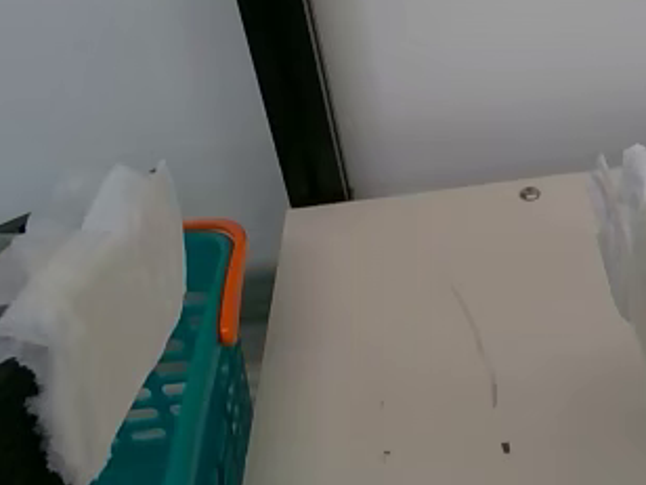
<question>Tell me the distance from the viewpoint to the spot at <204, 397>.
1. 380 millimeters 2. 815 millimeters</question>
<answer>1. 380 millimeters</answer>
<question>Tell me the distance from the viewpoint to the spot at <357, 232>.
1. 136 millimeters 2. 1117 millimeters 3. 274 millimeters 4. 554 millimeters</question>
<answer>4. 554 millimeters</answer>
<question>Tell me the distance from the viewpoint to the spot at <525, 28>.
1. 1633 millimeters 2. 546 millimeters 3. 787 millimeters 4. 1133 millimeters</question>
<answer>2. 546 millimeters</answer>
